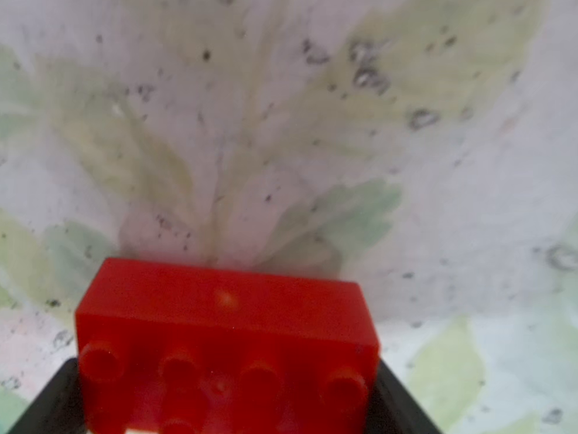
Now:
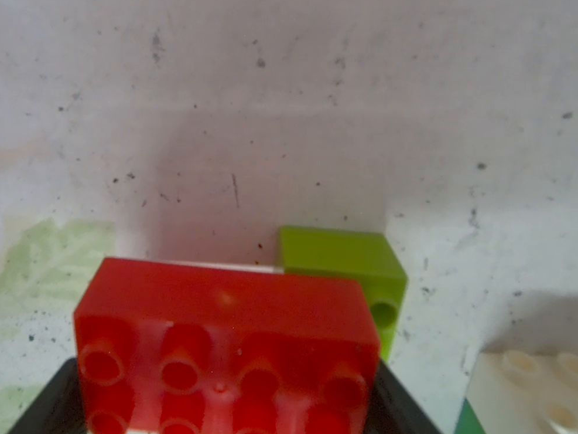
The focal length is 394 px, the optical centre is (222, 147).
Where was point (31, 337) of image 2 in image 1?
out of view
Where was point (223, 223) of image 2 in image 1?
out of view
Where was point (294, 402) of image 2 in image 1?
moved
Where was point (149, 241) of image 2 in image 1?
out of view
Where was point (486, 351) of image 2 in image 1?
out of view
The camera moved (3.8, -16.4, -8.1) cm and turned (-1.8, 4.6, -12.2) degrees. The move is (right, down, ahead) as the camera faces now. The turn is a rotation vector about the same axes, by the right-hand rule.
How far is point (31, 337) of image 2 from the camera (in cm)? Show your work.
Same point in image 1: out of view, so can't triangulate
Estimated depth ≈ 14.0 cm
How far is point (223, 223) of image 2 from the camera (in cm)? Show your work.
Same point in image 1: out of view, so can't triangulate
Estimated depth ≈ 12.0 cm
